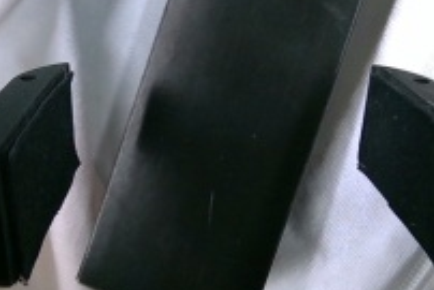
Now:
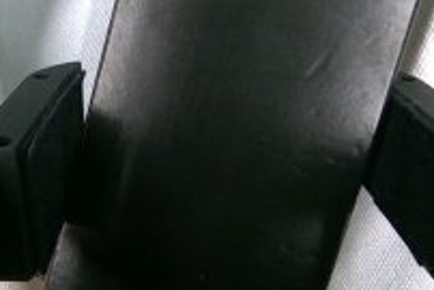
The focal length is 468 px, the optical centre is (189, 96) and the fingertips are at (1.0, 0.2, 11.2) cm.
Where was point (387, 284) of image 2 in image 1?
[360, 208]
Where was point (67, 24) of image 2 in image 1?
[129, 10]
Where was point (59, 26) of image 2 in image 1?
[122, 12]
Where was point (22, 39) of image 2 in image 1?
[93, 21]
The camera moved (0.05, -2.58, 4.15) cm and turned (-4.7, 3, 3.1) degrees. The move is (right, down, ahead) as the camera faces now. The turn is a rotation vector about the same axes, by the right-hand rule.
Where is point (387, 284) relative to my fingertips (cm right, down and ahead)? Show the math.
Match in image 1: (360, 208)
Lens distortion: small
Corrected for the turn = (360, 208) rotated by (4.7, -3, -3.1) degrees = (335, 158)
Parallax in y = 158 - 284 = -126 px
Pixels from centre = 158 - 96 = 62 px
Depth = (focal length * move down - pixels from centre * move ahead) / parallax = (468 * (-2.58) - 62 * 4.15) / (-126) = (-1207.44 - 257.3) / (-126) = -1464.74 / (-126) = 11.6 cm
Right of the camera = (x - centre x) * depth / focal length = (387 - 189) * 11.6 / 468 = 4.9 cm
Down from the camera = (y - centre y) * depth / focal length = (284 - 96) * 11.6 / 468 = 4.7 cm
From the fingertips = (right, down, depth) - fingertips = (4.9, 4.7, 11.6) - (1.0, 0.2, 11.2) = (3.9, 4.5, 0.4) cm
Between the fingers? no
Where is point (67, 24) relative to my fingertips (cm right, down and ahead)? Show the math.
Match in image 1: (129, 10)
Lens distortion: small
Corrected for the turn = (129, 10) rotated by (4.7, -3, -3.1) degrees = (97, -27)
Parallax in y = -27 - 24 = -51 px
Pixels from centre = -27 - 96 = -123 px
Depth = (focal length * move down - pixels from centre * move ahead) / parallax = (468 * (-2.58) - (-123) * 4.15) / (-51) = (-1207.44 - (-510.45)) / (-51) = -696.99 / (-51) = 13.7 cm
Right of the camera = (x - centre x) * depth / focal length = (67 - 189) * 13.7 / 468 = -3.6 cm
Down from the camera = (y - centre y) * depth / focal length = (24 - 96) * 13.7 / 468 = -2.1 cm
From the fingertips = (right, down, depth) - fingertips = (-3.6, -2.1, 13.7) - (1.0, 0.2, 11.2) = (-4.6, -2.3, 2.5) cm
Between the fingers? no
